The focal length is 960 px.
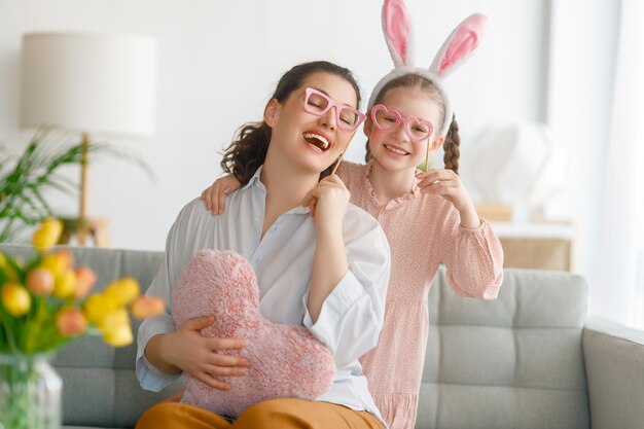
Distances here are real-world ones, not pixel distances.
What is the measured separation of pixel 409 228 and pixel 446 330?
1.30 feet

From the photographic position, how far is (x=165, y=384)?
182 centimetres

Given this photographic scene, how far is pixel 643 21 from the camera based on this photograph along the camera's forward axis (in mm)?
4074

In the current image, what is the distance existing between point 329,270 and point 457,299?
2.40 feet

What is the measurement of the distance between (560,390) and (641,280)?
6.66ft

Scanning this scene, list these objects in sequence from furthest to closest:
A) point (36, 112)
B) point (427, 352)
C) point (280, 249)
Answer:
point (36, 112)
point (427, 352)
point (280, 249)

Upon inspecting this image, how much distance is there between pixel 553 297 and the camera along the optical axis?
232 cm

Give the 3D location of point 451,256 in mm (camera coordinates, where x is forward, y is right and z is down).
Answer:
(1959, 264, 86)

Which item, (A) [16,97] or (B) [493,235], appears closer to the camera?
(B) [493,235]

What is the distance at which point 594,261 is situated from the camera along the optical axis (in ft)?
14.2

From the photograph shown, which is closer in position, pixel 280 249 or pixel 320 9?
pixel 280 249

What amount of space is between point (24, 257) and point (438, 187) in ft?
3.15

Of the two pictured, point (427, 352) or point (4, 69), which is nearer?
point (427, 352)

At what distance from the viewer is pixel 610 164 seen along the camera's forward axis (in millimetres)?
4176

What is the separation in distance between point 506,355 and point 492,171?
68.8 inches

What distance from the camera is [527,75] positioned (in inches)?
171

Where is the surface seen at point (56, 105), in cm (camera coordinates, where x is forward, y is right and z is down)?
(366, -102, -42)

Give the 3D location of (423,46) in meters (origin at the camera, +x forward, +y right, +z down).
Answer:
(4.19, 0.44, -0.73)

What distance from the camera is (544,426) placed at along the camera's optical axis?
2.27 meters

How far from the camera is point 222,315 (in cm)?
165

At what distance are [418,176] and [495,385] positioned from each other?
628 mm

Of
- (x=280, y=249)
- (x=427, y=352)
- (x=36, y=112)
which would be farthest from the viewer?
(x=36, y=112)

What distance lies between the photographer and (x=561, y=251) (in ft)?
11.3
